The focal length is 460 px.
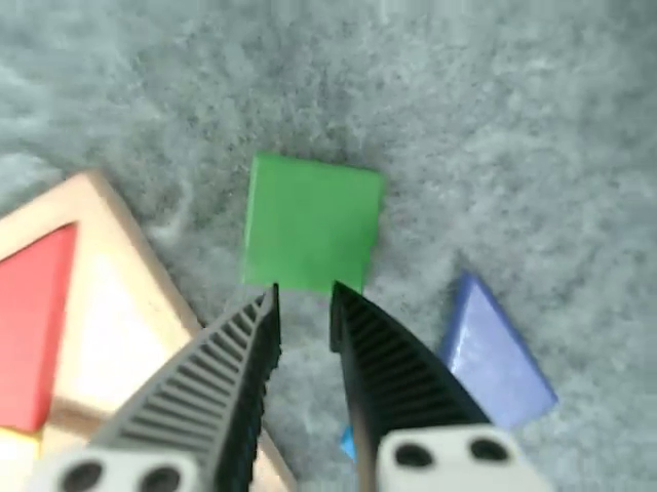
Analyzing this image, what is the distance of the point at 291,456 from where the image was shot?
15.5cm

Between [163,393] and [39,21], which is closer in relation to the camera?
[163,393]

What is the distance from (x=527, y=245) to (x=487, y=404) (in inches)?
1.88

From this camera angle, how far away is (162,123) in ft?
0.428

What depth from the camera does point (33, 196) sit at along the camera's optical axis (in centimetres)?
13.7

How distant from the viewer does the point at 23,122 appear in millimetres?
132

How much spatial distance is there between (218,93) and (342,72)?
0.034 metres

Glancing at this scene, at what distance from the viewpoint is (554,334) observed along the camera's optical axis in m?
0.140

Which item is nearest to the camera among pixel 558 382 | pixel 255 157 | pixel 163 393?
pixel 163 393

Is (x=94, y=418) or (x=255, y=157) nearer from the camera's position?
(x=255, y=157)

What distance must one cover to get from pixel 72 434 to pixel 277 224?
0.094 m

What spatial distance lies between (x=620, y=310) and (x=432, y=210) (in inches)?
2.49

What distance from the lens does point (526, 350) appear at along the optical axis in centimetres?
13.3

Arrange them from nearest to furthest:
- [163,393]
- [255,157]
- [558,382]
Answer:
[163,393] < [255,157] < [558,382]

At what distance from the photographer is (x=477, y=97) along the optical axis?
0.124m

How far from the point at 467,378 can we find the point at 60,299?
12.2cm

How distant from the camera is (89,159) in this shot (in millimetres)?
134

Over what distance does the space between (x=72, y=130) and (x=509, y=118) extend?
4.77 inches

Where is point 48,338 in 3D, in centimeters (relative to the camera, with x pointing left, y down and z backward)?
(8.3, 2.7, -13.9)

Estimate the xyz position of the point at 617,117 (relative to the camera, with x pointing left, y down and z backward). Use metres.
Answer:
(-0.077, -0.034, -0.123)

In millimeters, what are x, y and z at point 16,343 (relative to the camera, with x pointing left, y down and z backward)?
(93, 29, -139)

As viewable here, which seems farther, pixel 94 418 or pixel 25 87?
pixel 94 418

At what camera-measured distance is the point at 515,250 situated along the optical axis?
0.134 m
